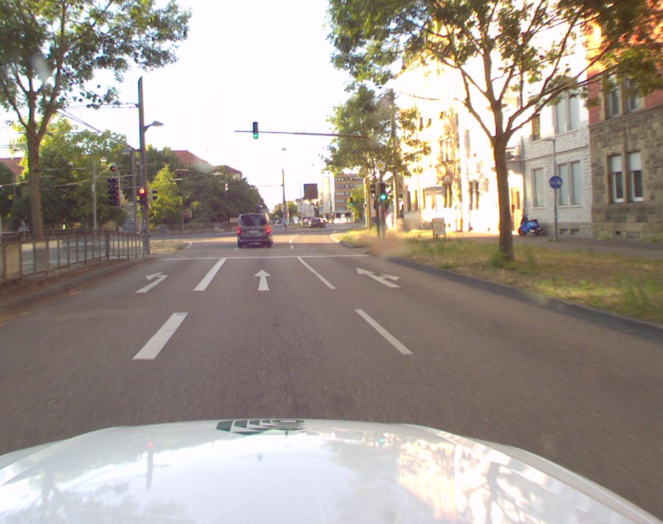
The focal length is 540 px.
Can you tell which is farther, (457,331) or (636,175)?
(636,175)

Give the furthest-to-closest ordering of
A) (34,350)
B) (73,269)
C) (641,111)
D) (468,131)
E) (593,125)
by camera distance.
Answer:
(468,131), (593,125), (641,111), (73,269), (34,350)

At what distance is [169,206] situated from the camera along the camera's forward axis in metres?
71.4

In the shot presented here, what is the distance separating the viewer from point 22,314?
28.3 ft

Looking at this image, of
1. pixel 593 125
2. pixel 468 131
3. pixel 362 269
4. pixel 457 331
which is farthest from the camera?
pixel 468 131

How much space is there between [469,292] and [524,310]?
223cm

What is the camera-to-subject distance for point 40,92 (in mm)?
12778

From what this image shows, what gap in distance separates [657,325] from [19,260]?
10841mm

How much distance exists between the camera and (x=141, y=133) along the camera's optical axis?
2404 centimetres

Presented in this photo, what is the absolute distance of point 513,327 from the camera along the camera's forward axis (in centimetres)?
790

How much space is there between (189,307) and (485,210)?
102 feet

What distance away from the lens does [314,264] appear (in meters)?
18.9

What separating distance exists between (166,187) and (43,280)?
202 feet

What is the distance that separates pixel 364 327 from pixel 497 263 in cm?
858

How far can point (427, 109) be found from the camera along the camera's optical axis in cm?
4672

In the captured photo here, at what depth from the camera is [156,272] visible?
16225 mm

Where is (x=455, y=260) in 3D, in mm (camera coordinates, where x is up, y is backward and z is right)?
(109, -16870, 3541)

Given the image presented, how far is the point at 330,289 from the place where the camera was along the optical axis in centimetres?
1201

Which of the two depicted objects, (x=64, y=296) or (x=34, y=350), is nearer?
(x=34, y=350)

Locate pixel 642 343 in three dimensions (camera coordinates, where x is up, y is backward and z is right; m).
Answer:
(-0.90, -7.04, 3.55)

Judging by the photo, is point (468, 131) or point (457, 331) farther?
point (468, 131)

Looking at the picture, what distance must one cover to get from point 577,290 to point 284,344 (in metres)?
5.96

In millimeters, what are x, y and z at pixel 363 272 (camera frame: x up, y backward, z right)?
(-261, -15680, 789)
